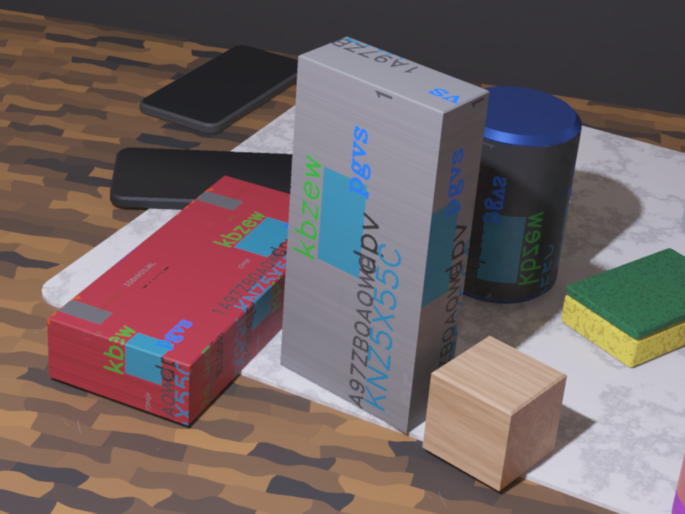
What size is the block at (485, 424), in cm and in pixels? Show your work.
Physical size: about 6.6 cm
Edge pixels: (463, 469), (522, 352)
Apparent size = sqrt((522 - 463)^2 + (469 - 352)^2) = 131 px
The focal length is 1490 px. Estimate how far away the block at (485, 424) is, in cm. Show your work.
Distance from the camera = focal length * physical size / apparent size = 1490 * 6.6 / 131 = 75.1 cm
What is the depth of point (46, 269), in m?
0.879
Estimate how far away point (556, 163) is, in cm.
83.3
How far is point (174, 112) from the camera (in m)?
1.058
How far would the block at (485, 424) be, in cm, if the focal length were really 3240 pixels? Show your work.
Distance from the camera = focal length * physical size / apparent size = 3240 * 6.6 / 131 = 163.2 cm
